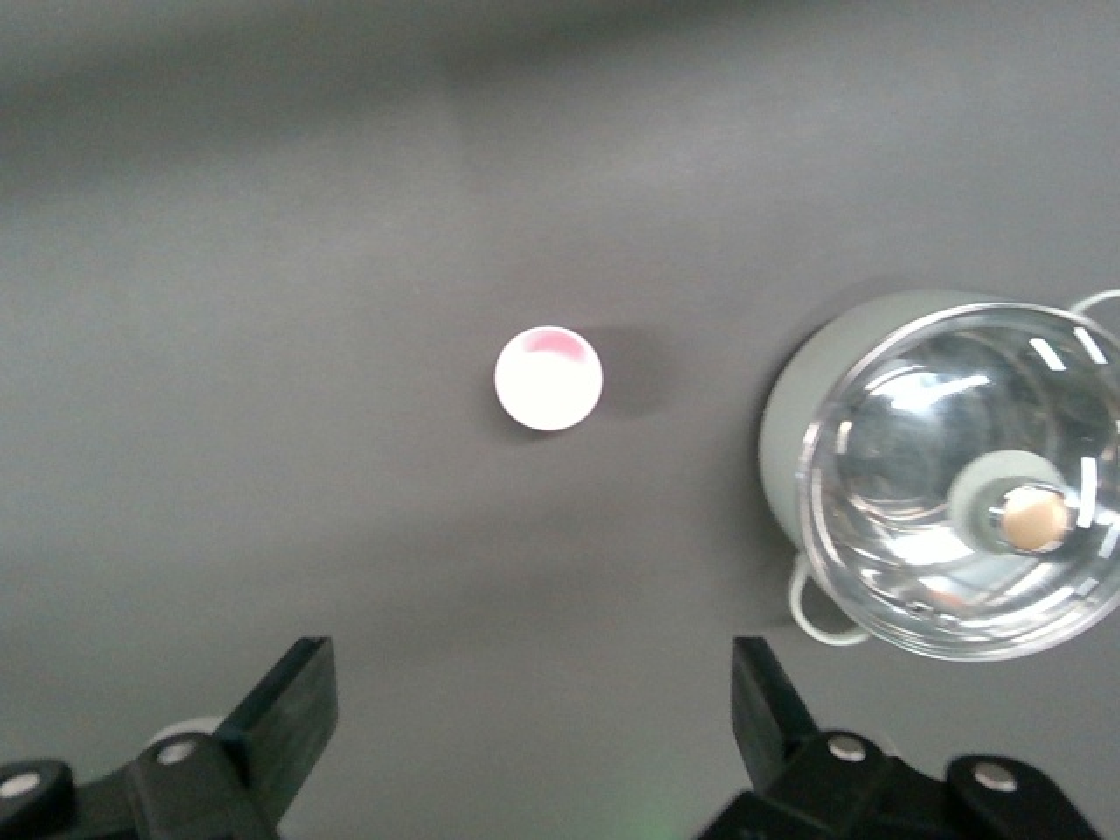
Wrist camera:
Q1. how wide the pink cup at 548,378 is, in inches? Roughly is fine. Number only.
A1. 3

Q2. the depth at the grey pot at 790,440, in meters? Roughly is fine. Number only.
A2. 0.49

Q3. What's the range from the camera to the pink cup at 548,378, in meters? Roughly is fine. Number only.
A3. 0.55

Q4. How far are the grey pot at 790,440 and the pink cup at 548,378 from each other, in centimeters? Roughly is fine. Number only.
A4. 19

